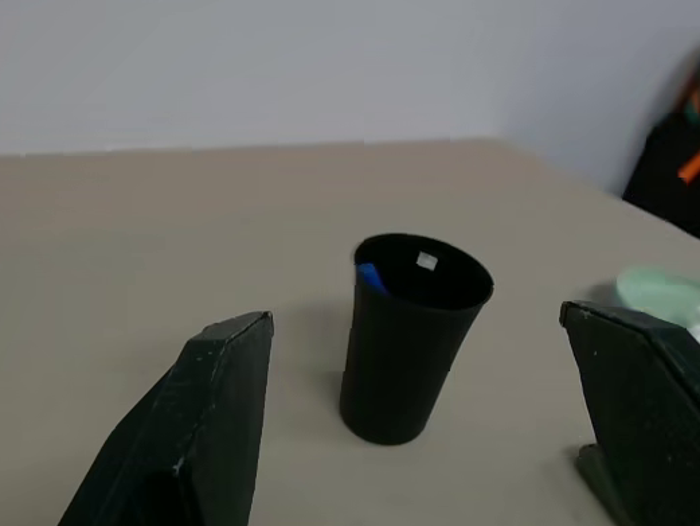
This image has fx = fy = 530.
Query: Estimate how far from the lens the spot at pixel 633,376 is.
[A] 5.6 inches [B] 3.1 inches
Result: B
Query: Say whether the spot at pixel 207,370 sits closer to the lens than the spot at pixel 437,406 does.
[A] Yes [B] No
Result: A
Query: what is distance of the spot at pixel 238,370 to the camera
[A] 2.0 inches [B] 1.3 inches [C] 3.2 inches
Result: C
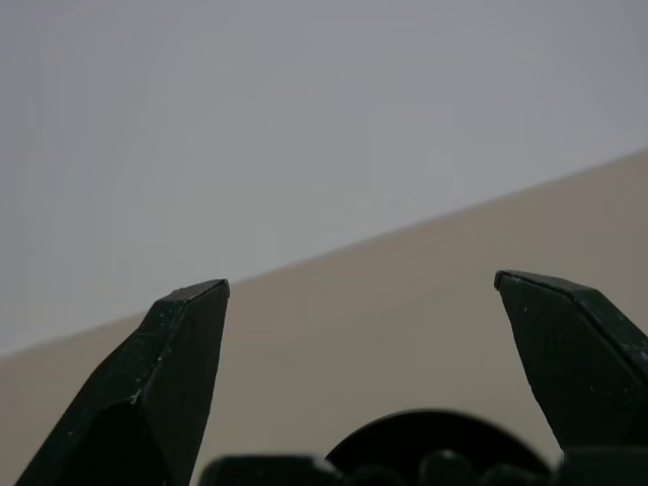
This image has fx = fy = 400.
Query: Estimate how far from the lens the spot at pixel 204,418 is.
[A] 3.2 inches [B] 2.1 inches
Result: A
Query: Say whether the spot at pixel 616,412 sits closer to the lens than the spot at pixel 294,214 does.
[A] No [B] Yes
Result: B
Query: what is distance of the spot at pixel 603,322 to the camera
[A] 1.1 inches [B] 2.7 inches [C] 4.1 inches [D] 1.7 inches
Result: B
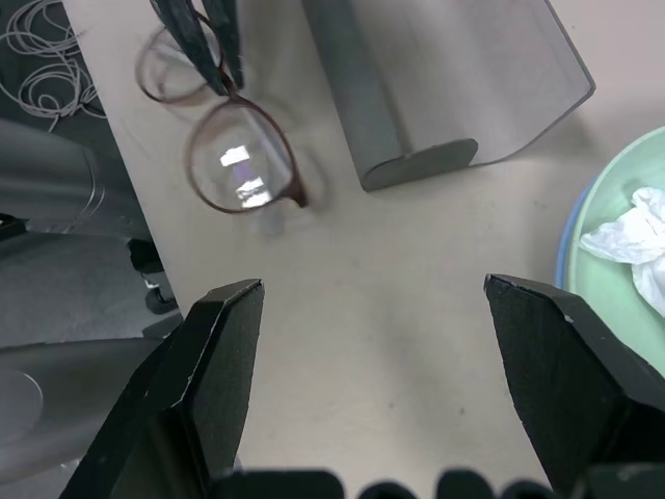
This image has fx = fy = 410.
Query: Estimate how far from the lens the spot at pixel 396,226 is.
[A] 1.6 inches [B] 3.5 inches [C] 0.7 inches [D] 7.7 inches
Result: D
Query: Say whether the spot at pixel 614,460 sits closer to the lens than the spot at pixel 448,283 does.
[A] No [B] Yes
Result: B
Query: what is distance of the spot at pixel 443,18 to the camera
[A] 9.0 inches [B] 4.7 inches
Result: A
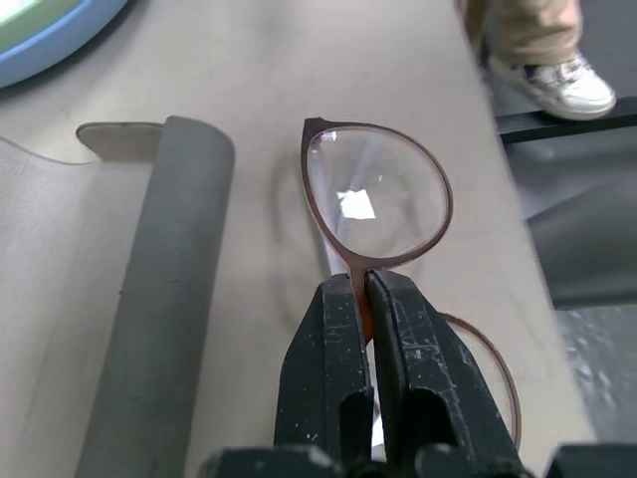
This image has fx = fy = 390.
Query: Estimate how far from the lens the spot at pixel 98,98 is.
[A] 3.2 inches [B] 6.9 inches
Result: B
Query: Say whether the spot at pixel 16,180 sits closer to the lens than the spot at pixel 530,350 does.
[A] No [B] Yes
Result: A
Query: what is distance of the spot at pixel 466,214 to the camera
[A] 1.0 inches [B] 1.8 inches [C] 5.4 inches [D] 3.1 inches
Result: C
